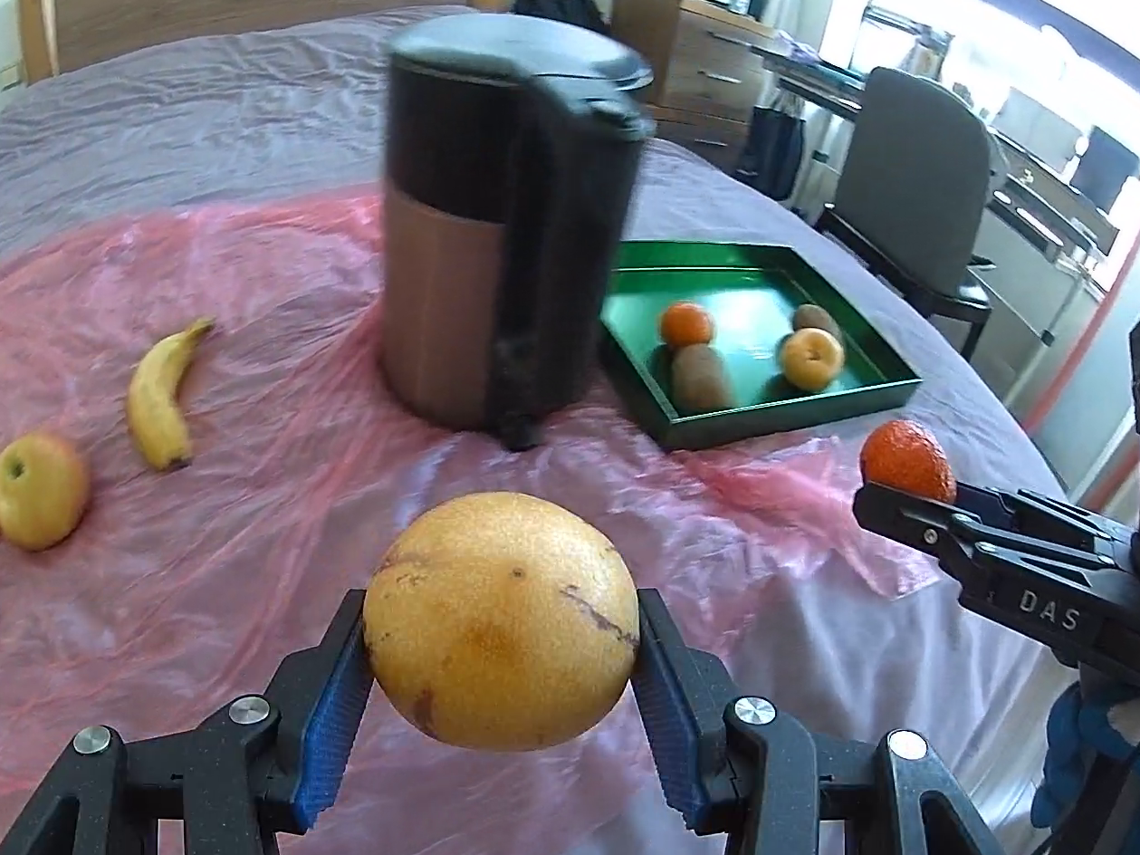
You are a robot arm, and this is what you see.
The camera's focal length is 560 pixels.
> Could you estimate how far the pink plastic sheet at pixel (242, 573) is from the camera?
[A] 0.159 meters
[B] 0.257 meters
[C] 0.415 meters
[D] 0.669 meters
B
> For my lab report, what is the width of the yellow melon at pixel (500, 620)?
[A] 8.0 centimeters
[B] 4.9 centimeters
B
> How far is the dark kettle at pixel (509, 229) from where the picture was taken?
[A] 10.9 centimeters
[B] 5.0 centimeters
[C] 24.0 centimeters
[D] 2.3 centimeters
C
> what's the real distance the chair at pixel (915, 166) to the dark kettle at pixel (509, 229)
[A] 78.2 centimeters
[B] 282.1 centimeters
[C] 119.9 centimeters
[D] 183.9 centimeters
C
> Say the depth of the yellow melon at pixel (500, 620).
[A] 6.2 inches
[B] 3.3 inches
B
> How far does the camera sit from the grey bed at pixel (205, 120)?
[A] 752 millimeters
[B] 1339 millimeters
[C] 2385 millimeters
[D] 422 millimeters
A
